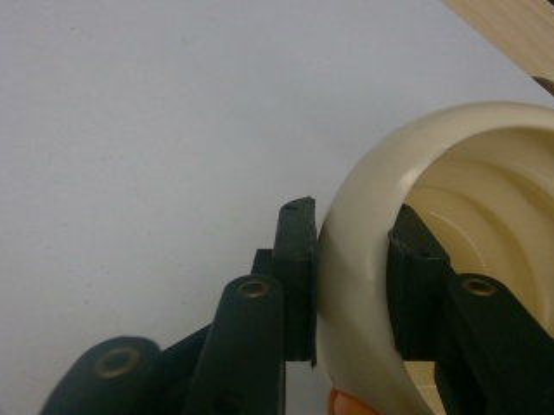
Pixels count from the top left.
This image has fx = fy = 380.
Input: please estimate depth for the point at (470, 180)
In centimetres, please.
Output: 12.8
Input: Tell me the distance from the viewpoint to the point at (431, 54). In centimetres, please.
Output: 22.3
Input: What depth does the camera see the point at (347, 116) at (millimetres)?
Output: 206
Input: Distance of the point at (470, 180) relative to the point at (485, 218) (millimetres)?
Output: 30
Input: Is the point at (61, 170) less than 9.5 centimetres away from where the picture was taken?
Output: no
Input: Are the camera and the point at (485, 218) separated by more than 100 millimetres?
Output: yes
